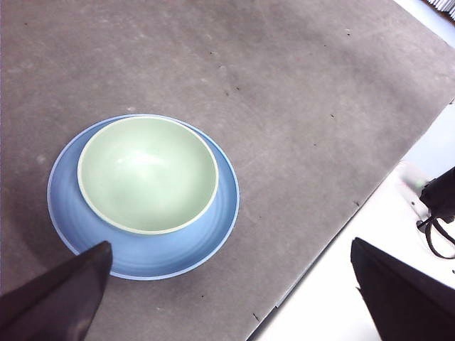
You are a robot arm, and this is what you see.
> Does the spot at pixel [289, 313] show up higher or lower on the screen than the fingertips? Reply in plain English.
The spot at pixel [289, 313] is lower in the image.
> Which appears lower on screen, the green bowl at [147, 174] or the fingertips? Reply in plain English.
In the photo, the fingertips appear lower than the green bowl at [147, 174].
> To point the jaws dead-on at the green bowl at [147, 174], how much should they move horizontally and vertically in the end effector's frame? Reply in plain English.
The sideways and vertical offset from the gripper's axis to the green bowl at [147, 174] is 10.2 cm to the left and 6.6 cm down.
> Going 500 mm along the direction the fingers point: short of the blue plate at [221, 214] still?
No
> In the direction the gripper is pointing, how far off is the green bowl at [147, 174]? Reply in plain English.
To be level with the green bowl at [147, 174], the gripper must still advance 25.1 cm.
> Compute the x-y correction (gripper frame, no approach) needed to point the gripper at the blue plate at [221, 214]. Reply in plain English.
Aligning the claw with the blue plate at [221, 214] in the end effector's frame takes 1.4 cm to the left and 10.7 cm down.
